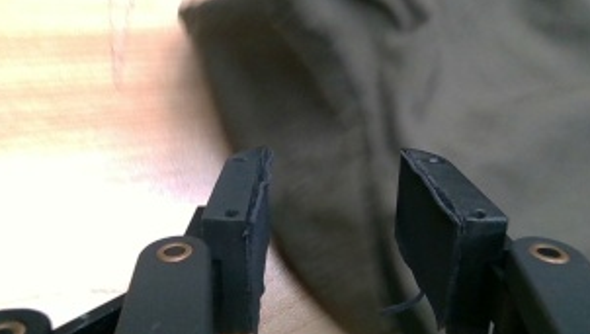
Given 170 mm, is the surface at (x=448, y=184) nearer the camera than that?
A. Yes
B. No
A

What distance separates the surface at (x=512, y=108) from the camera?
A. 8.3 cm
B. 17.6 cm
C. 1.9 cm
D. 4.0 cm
B

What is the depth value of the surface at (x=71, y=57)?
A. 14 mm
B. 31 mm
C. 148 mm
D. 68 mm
C

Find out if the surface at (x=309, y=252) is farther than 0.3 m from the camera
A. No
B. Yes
A

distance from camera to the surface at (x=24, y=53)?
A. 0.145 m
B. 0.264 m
A

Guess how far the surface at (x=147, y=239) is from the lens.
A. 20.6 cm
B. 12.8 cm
B

